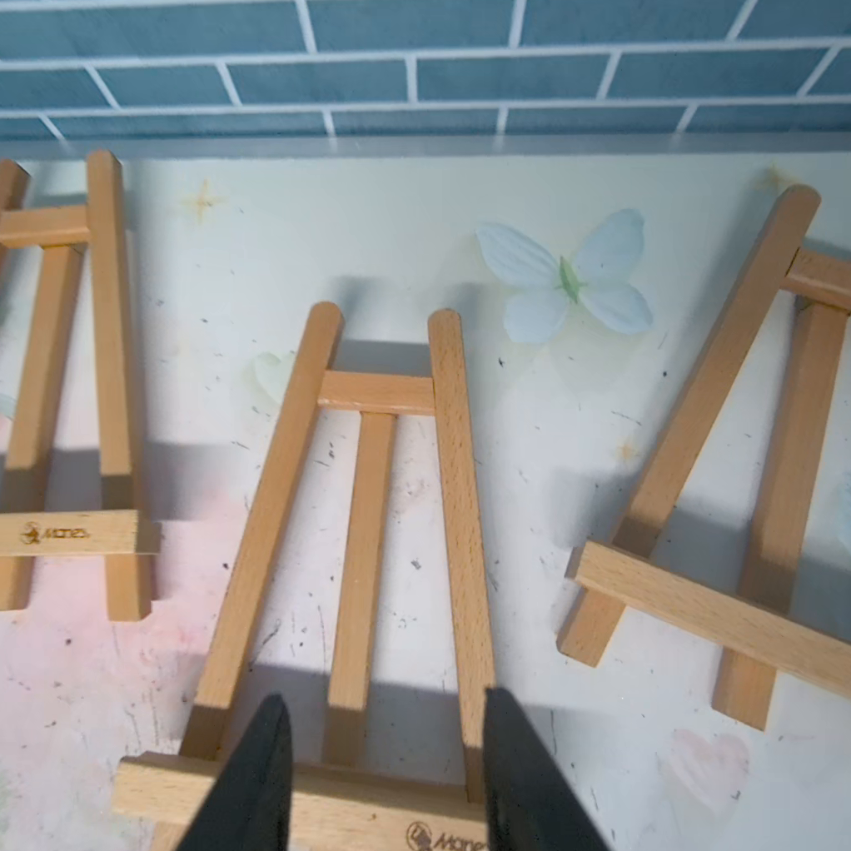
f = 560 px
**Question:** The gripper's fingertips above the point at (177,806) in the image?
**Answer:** yes

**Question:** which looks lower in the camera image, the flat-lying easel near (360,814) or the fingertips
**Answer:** the flat-lying easel near (360,814)

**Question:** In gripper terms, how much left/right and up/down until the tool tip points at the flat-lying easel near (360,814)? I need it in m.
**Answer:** left 0.006 metres, down 0.169 metres

